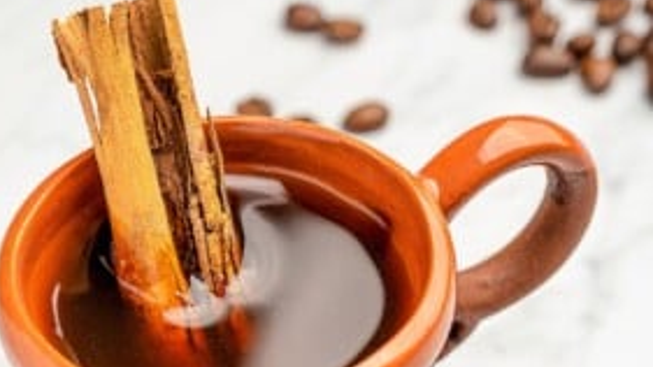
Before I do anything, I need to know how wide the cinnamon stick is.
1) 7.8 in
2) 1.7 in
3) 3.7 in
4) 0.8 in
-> 4
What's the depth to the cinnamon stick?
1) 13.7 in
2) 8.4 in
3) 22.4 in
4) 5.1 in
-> 3
